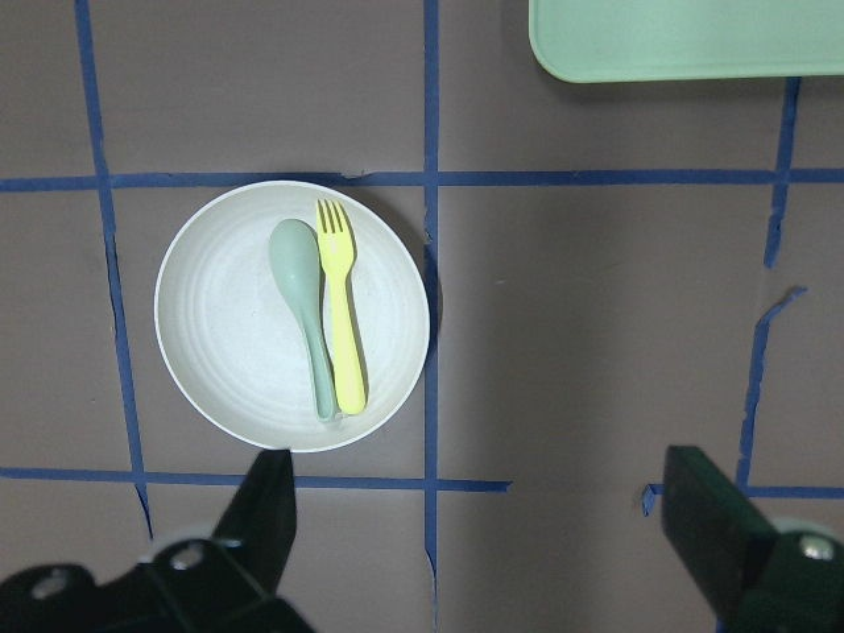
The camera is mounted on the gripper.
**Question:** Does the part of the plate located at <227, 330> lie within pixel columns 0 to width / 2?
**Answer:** Yes

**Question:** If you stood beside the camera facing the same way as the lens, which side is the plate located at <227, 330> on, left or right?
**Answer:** Left

